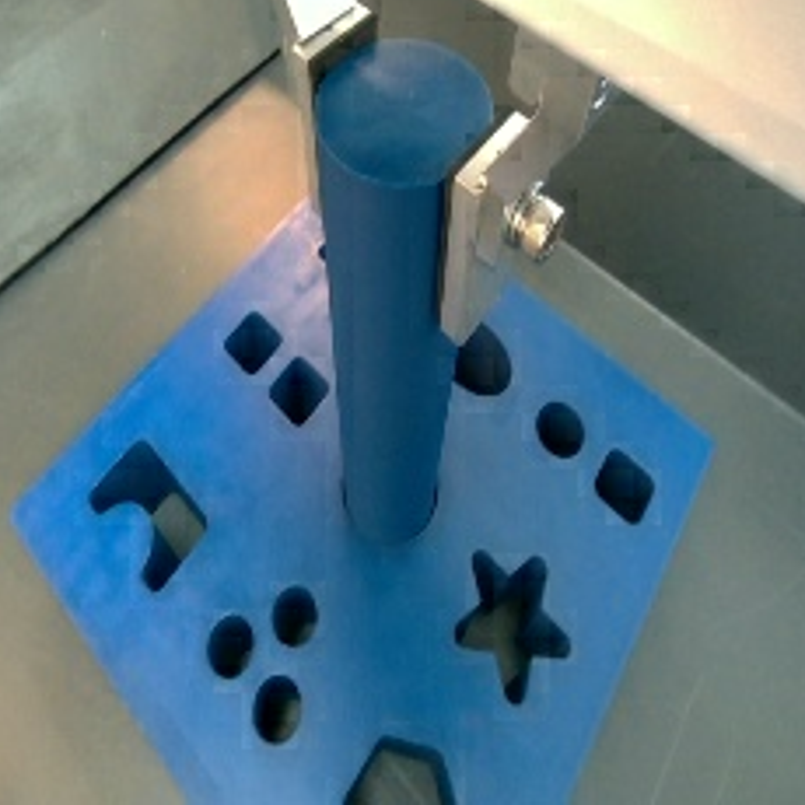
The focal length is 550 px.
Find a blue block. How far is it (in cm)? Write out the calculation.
Pixel: (211, 645)
Endpoints: (84, 431), (626, 659)
Size in the image = sqrt((626 - 84)^2 + (659 - 431)^2) = 588 px
Physical size ≈ 24.7 cm
Distance = focal length * physical size / size in the image = 550 * 24.7 / 588 = 23.1 cm
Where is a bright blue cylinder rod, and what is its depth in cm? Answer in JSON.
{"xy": [397, 120], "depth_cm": 11.7}
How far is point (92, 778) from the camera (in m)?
0.24
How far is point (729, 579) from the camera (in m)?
0.28
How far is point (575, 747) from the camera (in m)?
0.20
